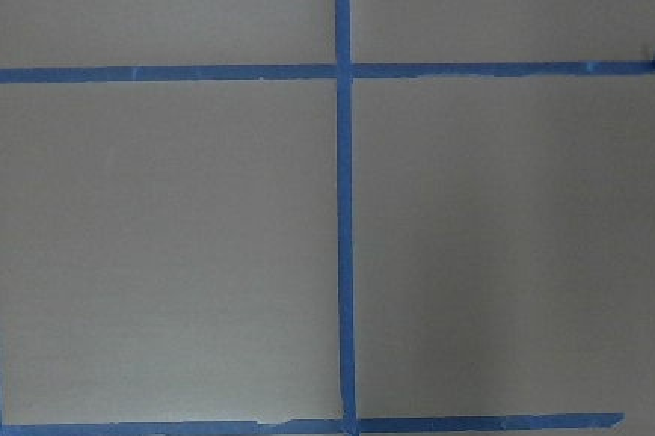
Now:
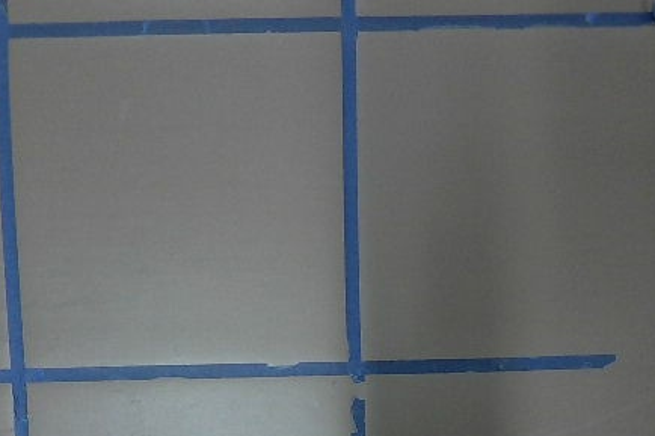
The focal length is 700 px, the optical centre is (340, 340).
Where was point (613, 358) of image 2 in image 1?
[621, 416]
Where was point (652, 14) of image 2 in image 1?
[654, 63]
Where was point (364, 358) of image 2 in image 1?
[359, 415]
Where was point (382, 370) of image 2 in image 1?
[378, 428]
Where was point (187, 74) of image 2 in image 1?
[177, 122]
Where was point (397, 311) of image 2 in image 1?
[394, 366]
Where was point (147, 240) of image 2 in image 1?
[132, 291]
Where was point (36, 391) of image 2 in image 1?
out of view
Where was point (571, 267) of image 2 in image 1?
[575, 321]
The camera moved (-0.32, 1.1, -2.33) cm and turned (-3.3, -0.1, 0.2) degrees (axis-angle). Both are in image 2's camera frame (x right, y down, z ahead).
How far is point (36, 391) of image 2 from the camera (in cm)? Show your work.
Match in image 1: out of view, so can't triangulate
Depth: about 49.8 cm
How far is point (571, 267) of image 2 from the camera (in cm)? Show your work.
Match in image 1: (575, 321)
Lens distortion: small
Corrected for the turn = (575, 321) rotated by (3.3, 0.1, -0.2) degrees = (577, 280)
Parallax in y = 280 - 267 = 13 px
Pixels from centre = 280 - 340 = -60 px
Depth = (focal length * move down - pixels from centre * move ahead) / parallax = (700 * 1.1 - (-60) * (-2.33)) / 13 = (770 - 139.8) / 13 = 630.2 / 13 = 48.5 cm
